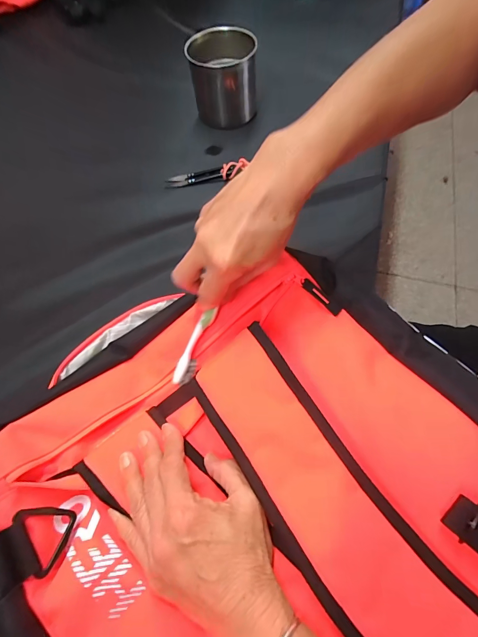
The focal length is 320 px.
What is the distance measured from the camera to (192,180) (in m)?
0.469

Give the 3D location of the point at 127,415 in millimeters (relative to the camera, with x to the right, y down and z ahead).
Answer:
(-109, 95, 321)

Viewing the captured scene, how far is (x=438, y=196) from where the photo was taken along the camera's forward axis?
1.388 meters

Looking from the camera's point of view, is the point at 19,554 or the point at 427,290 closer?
the point at 19,554

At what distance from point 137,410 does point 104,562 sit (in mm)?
122

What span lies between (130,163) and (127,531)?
47.2cm

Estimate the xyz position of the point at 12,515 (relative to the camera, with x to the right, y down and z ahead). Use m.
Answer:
(-0.171, 0.150, 0.250)

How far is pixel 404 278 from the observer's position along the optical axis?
48.15 inches

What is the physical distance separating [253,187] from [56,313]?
0.292m

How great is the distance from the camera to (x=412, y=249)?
1.281 metres

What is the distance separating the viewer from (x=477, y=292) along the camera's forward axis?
117.3cm

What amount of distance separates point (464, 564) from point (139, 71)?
753 mm

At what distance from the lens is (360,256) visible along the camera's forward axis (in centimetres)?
39.4

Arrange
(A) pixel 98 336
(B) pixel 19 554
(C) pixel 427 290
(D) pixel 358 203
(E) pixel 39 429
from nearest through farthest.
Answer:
(B) pixel 19 554, (E) pixel 39 429, (A) pixel 98 336, (D) pixel 358 203, (C) pixel 427 290

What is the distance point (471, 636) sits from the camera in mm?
203

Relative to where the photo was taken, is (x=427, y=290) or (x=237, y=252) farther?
(x=427, y=290)

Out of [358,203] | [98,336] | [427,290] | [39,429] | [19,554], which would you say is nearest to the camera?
[19,554]

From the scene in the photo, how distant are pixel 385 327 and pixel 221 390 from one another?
0.551 ft

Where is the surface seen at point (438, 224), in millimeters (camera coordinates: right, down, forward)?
(829, -389, 1329)

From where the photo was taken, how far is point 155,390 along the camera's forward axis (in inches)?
13.20

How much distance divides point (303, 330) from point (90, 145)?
450 millimetres

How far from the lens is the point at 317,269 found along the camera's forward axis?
0.333m

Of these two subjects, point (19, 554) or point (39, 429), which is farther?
point (39, 429)
